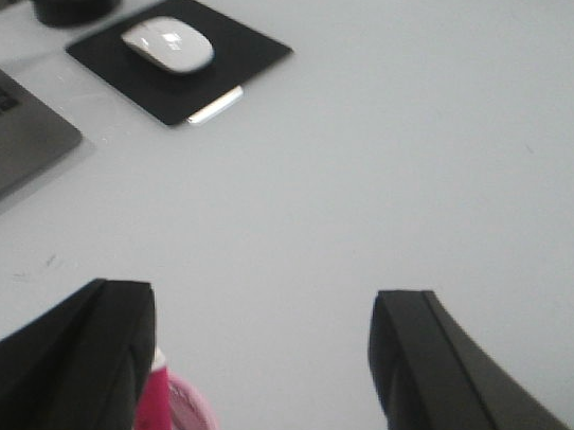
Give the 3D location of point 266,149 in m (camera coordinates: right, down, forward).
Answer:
(-0.018, -0.057, 0.452)

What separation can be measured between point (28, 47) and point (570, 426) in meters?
0.61

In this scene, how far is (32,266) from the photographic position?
38.8 centimetres

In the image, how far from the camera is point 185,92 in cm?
50.6

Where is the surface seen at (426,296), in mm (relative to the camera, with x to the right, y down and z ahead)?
(29, 17, 110)

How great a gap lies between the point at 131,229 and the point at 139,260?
32 mm

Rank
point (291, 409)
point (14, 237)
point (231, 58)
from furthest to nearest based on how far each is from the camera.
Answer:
1. point (231, 58)
2. point (14, 237)
3. point (291, 409)

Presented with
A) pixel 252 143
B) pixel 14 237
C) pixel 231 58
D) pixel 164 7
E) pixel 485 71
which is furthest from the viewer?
pixel 164 7

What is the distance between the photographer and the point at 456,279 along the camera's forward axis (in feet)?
1.19

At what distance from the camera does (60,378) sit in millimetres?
82

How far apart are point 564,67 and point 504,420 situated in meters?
0.51

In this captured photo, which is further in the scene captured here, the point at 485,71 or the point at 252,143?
the point at 485,71

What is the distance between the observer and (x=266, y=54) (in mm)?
537

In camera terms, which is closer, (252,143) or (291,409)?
(291,409)

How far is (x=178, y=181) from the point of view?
0.43 meters

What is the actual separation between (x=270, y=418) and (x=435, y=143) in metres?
0.26

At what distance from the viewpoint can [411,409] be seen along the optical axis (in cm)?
8.7

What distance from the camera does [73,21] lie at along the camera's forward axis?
1.955ft

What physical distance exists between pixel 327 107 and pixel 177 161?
14.8 centimetres

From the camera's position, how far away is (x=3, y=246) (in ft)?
1.32

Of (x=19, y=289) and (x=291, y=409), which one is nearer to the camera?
(x=291, y=409)

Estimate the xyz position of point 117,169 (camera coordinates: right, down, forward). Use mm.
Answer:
(-148, -39, 447)

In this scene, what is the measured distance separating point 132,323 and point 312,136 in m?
0.38
